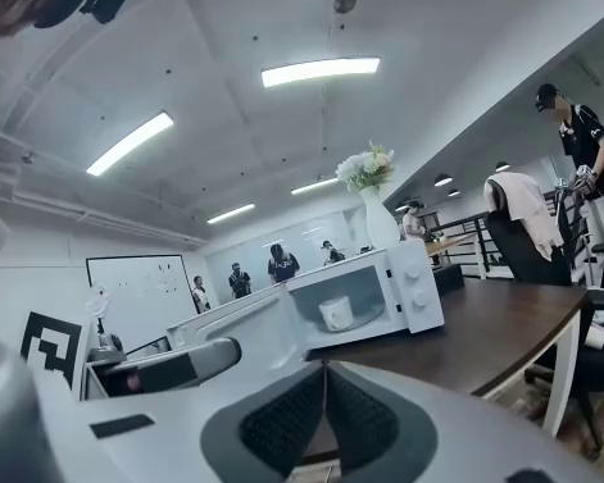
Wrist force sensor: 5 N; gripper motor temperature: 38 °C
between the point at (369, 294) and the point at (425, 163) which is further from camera The point at (425, 163).
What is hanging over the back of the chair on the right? It is a light-coloured cloth or garment.
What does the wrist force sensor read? 5 N
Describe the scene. A wide-angle view shows a bright indoor workspace with long ceiling lights and a whiteboard on the left. A white microwave sits on a dark wooden table in the middle, and several people stand in the background. The dark tips of a gripper are visible at the bottom.
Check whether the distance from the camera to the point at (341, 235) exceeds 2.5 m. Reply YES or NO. YES.
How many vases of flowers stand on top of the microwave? There is one vase of flowers on top of it.
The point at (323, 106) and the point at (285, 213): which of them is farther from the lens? The point at (285, 213).
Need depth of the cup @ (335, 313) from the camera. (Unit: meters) Approx. 0.56 m.
